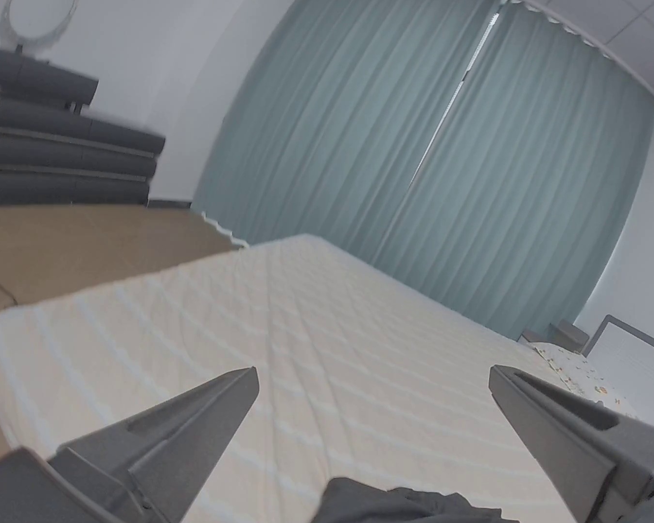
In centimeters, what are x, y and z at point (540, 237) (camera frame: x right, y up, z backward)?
(147.3, 15.2, -136.2)

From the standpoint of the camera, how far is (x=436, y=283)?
5.380 feet

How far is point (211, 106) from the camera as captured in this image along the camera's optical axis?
1751 millimetres

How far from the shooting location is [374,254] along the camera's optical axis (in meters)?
1.737

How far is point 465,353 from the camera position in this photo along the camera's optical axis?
827 mm

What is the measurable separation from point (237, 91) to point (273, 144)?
0.644 metres

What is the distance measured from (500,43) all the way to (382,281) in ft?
6.514

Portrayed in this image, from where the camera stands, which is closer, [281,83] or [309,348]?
[309,348]

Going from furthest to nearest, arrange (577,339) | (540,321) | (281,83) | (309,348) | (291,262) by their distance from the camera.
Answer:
(281,83) > (540,321) > (577,339) > (291,262) > (309,348)

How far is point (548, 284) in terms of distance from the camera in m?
1.398

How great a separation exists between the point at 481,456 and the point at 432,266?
1.384m

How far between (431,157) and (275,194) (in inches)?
46.06

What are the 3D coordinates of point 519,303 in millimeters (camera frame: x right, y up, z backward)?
(1368, -325, -1483)

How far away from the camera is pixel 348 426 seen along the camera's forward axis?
376 mm

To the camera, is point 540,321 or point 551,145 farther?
point 540,321

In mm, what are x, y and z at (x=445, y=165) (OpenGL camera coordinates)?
(785, 653, -1506)

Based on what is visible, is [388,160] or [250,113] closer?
[388,160]

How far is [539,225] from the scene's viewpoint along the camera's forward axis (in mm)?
1351

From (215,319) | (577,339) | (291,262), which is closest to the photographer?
(215,319)

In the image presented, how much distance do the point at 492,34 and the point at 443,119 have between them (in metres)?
0.873

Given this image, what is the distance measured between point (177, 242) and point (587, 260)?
2944mm

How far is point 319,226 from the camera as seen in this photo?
182.4cm

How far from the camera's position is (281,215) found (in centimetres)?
190.5
